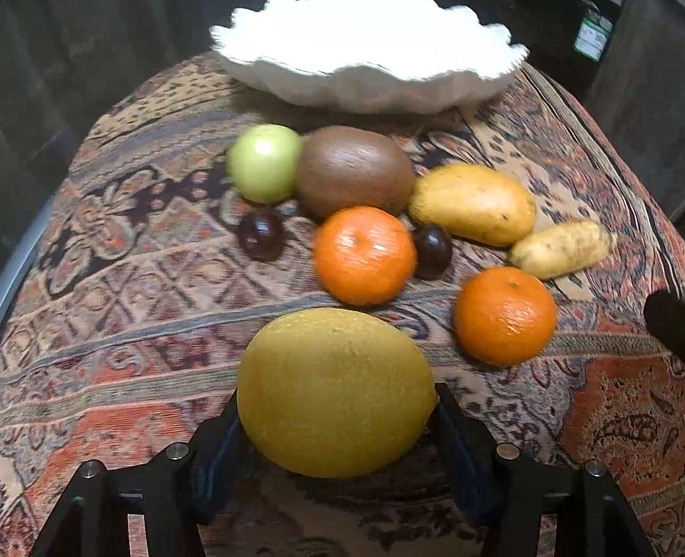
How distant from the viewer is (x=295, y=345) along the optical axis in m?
0.08

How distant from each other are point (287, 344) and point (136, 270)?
141 millimetres

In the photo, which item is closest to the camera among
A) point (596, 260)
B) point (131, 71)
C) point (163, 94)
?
point (596, 260)

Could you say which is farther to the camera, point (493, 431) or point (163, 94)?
point (163, 94)

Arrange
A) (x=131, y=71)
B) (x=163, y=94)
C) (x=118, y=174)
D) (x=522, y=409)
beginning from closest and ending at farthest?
(x=522, y=409) → (x=118, y=174) → (x=163, y=94) → (x=131, y=71)

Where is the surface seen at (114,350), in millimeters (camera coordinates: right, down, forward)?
(-126, 37, 142)

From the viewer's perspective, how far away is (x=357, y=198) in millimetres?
150

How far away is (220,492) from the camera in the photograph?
6.2cm

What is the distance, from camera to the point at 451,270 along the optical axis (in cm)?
16.6

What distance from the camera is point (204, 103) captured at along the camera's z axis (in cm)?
25.9

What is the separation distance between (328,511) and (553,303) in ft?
0.44

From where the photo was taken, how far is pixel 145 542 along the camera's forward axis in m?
0.09

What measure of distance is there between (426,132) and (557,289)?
15.1cm

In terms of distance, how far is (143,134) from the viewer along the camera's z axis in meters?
0.24

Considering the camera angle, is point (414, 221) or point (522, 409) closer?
point (522, 409)

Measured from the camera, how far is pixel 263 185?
0.559ft

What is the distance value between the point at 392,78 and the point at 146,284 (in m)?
0.19

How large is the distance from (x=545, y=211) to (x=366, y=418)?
19.6 cm

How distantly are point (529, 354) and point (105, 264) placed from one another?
0.24 metres

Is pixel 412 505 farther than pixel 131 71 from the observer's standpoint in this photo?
No

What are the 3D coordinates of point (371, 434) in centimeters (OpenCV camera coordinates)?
(0.8, 4.1, 7.7)

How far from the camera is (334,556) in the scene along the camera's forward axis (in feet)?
0.32

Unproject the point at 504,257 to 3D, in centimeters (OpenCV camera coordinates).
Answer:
(9.3, -1.3, 16.8)
